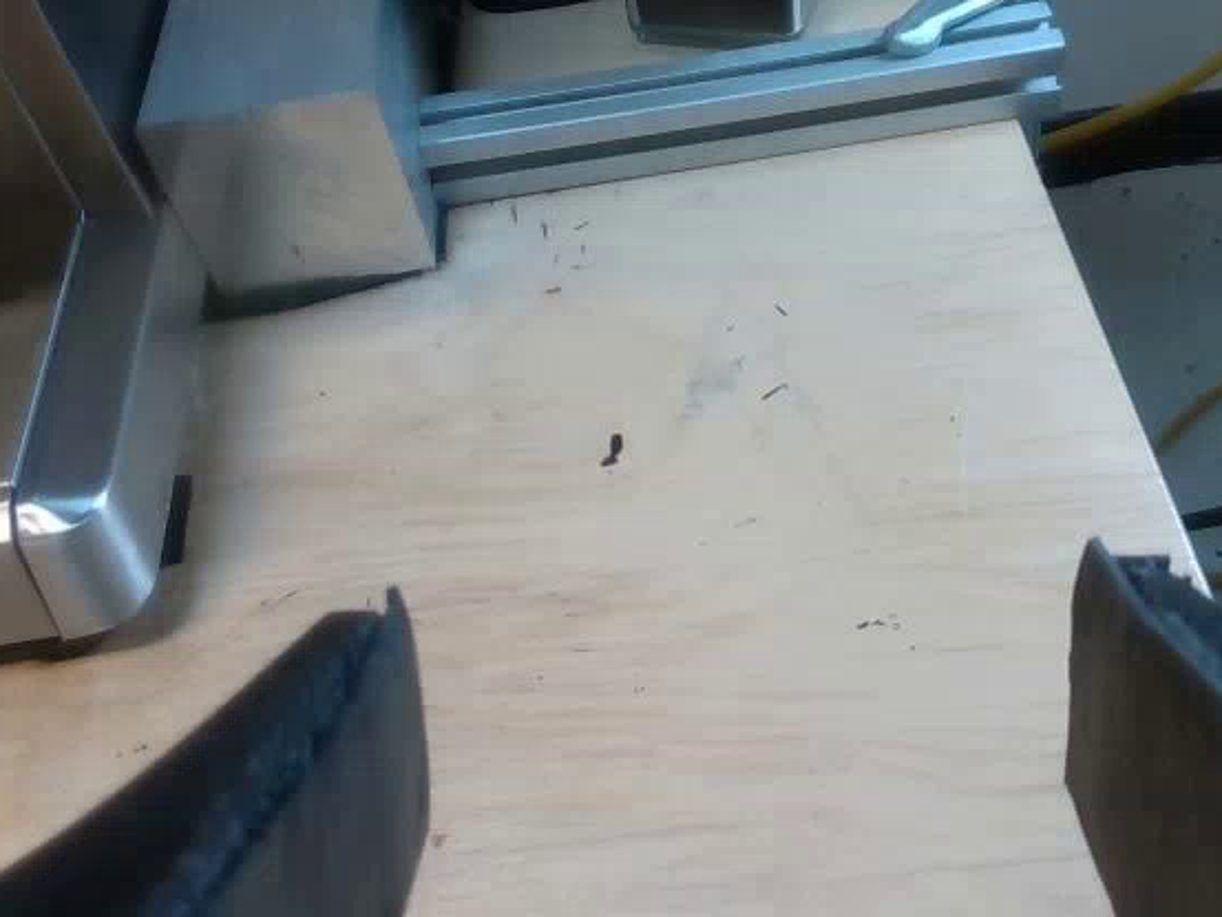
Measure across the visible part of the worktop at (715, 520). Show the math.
Physical size ≈ 30.5 cm
Edges: (193, 520), (1174, 520)
Size in the image = 1174 − 193 = 981 px
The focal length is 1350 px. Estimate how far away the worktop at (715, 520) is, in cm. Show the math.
Depth = focal length × physical size ÷ size in the image = 1350 × 30.5 ÷ 981 = 42.0 cm
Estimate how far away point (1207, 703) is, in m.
0.09
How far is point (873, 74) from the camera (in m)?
0.49
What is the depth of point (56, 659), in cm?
40.9
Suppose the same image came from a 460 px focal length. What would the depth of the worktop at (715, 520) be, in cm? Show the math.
Depth = focal length × physical size ÷ size in the image = 460 × 30.5 ÷ 981 = 14.3 cm
